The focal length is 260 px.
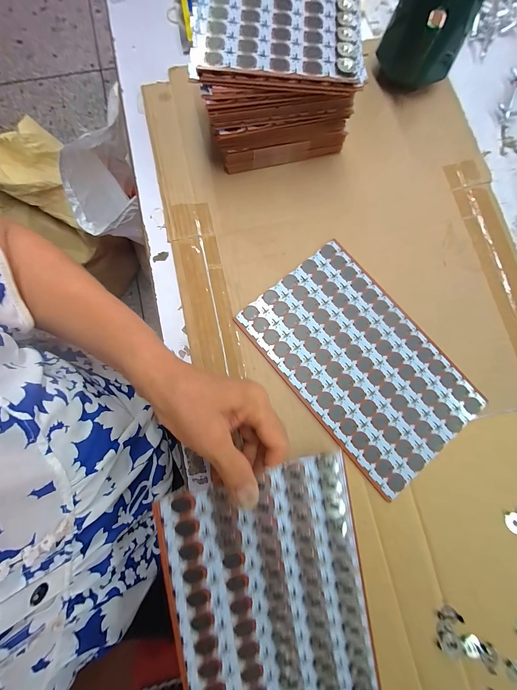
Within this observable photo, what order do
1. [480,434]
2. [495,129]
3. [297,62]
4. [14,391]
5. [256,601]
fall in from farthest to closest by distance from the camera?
[495,129], [480,434], [297,62], [256,601], [14,391]

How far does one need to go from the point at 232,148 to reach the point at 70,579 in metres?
0.428

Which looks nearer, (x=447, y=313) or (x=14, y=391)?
(x=14, y=391)

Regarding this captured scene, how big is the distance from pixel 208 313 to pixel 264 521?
20.8 cm

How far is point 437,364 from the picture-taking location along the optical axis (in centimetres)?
28.4

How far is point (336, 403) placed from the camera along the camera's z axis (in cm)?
27.4

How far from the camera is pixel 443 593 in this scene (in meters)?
0.253

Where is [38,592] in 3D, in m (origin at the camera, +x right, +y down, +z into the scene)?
(-0.150, 0.169, 0.174)

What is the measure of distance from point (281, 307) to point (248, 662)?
1.010ft

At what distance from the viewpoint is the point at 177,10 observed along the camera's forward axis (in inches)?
14.77

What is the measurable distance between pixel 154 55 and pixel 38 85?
171.2 cm

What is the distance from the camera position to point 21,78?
4.459ft

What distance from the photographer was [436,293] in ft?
1.023

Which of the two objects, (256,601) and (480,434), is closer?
(256,601)

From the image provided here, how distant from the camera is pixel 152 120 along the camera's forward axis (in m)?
0.336

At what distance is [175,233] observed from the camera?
1.011 feet

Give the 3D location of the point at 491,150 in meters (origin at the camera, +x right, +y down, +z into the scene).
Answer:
(0.316, -0.263, 0.345)

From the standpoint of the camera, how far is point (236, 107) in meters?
0.248

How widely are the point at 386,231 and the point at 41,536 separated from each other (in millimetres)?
441

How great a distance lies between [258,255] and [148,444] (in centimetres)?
25.0

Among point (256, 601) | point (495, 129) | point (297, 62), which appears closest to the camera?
point (256, 601)

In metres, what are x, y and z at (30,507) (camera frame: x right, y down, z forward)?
(-0.157, 0.112, 0.175)

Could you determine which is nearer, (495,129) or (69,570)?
(69,570)
